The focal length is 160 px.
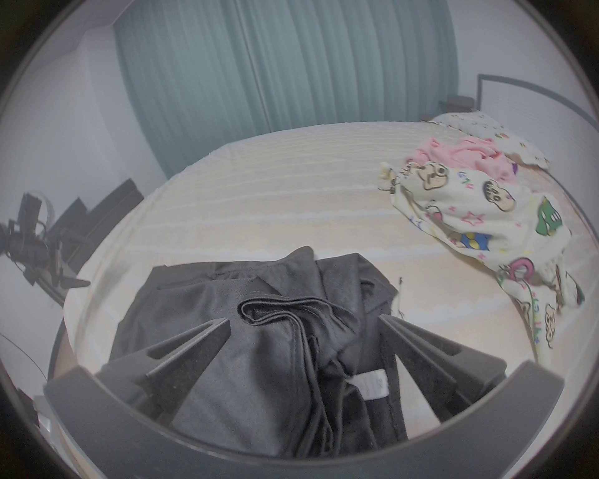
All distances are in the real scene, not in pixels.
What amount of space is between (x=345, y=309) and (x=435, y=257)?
133 millimetres

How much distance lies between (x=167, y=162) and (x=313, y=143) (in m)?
2.089

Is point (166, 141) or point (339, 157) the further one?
point (166, 141)

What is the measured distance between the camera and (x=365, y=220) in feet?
0.710

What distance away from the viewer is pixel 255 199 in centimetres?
31.5

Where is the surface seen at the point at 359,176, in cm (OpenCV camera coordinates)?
(12.6, -13.0, 30.9)

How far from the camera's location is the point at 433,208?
164mm

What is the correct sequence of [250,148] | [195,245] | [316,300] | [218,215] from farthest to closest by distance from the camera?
1. [250,148]
2. [218,215]
3. [195,245]
4. [316,300]

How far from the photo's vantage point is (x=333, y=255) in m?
0.185

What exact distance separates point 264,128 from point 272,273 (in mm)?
1530

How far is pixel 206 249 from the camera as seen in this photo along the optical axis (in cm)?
23.3

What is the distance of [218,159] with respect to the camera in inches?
27.75

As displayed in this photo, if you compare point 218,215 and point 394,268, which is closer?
point 394,268

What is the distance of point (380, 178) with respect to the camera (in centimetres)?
25.4

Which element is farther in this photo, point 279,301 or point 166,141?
point 166,141

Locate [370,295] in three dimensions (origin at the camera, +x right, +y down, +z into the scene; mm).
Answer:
(63, 49, 131)

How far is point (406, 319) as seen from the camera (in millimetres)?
119

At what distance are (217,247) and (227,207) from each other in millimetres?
115

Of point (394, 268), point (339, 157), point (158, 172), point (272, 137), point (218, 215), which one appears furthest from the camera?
point (158, 172)

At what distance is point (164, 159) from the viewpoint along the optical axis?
1.533 m

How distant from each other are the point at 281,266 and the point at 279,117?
1481 mm

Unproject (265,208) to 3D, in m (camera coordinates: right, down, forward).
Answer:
(-0.058, -0.056, 0.282)

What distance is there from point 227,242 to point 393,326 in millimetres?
231
